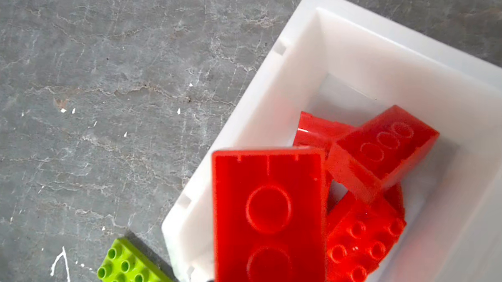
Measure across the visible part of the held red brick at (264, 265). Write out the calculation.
Actual span ≈ 2.9 cm
Edge pixels: (214, 265), (326, 265)
Span in the image = 326 − 214 = 112 px
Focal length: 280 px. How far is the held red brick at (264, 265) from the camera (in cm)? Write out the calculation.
Depth = focal length × actual span / span in the image = 280 × 2.9 / 112 = 7.2 cm
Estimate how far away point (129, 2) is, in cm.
29.2
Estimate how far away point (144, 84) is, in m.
0.266
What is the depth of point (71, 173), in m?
0.269
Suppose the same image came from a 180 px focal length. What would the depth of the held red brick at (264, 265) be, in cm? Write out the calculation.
Depth = focal length × actual span / span in the image = 180 × 2.9 / 112 = 4.7 cm
